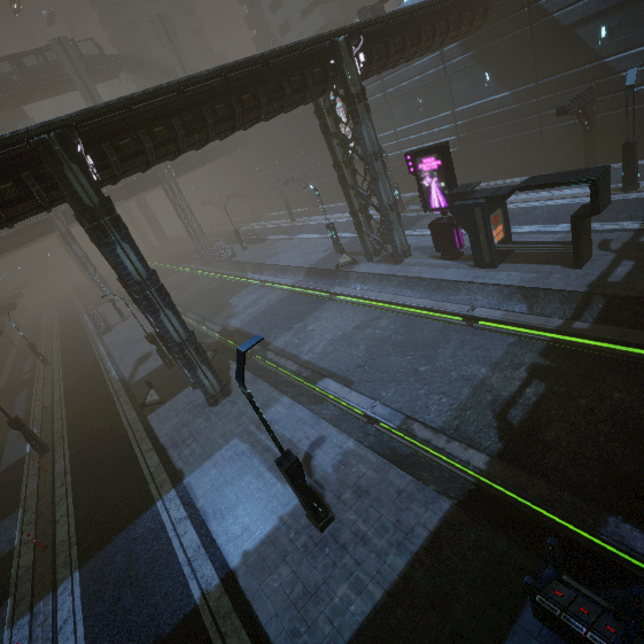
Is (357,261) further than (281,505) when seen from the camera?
Yes

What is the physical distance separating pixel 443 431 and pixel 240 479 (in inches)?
279

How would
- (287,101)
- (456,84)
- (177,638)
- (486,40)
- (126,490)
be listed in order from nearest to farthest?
(177,638) → (126,490) → (287,101) → (486,40) → (456,84)

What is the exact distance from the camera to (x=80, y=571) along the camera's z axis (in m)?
11.7

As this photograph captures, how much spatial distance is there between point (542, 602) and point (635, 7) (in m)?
27.4

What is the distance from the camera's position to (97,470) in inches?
633

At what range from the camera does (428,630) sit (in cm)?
740

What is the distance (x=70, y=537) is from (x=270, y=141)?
46744mm

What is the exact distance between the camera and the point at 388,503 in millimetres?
9911

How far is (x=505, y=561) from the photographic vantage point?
791 centimetres

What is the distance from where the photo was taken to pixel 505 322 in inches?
597

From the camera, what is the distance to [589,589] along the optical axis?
7408 mm

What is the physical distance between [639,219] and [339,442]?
665 inches

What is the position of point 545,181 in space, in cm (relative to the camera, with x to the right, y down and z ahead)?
(874, -550, 1464)

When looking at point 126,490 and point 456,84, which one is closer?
point 126,490

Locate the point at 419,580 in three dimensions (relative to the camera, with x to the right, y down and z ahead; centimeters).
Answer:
(210, 561, 818)

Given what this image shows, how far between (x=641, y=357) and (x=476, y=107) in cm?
2274

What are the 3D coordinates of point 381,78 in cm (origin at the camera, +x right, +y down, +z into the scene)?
(509, -2098, 3148)

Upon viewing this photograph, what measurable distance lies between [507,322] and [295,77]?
13.9 m

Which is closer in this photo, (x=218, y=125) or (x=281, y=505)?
(x=281, y=505)

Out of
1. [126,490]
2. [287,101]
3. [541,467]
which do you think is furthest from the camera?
[287,101]

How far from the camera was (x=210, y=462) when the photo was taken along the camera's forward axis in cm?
1381

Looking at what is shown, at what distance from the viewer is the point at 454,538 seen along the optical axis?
340 inches
